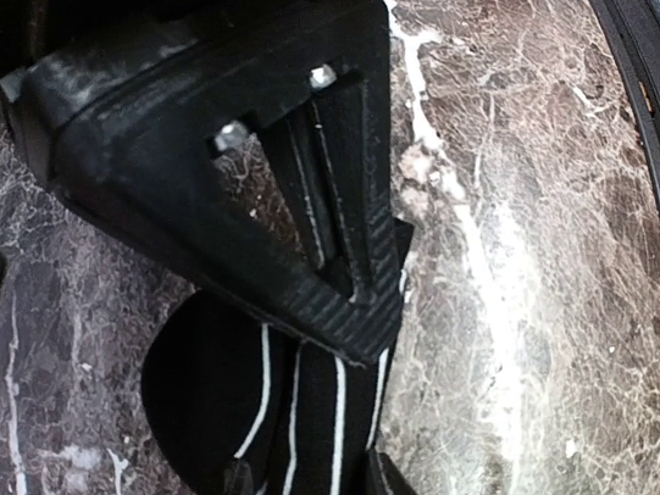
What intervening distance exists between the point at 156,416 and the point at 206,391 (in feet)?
0.068

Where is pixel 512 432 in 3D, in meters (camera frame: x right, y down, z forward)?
(0.054, 0.053, 0.107)

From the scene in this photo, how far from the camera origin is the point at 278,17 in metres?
0.058

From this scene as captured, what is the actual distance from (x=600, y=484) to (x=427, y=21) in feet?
0.617

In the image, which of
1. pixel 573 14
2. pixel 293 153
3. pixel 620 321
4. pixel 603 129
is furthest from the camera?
pixel 573 14

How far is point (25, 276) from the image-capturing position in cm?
13.3

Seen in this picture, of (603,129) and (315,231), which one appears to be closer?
(315,231)

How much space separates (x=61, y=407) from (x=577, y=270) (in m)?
0.179

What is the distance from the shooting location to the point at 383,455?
0.281 ft

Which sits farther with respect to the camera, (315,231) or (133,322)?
(133,322)

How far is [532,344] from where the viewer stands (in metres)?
0.115

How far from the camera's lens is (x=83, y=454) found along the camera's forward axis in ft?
0.359

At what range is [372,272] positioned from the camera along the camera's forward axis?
0.090 m

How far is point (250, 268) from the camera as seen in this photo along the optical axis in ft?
0.213

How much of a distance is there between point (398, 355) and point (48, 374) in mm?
119

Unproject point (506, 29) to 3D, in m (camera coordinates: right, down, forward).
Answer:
(0.081, -0.097, 0.159)

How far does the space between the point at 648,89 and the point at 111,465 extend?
262 mm

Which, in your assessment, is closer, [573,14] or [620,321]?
[620,321]

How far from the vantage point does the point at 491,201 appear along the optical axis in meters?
0.132

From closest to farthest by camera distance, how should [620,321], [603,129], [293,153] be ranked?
[293,153] → [620,321] → [603,129]

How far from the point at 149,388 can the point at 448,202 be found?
0.110m

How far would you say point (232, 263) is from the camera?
62 mm

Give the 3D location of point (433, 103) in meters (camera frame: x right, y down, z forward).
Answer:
(0.039, -0.053, 0.146)
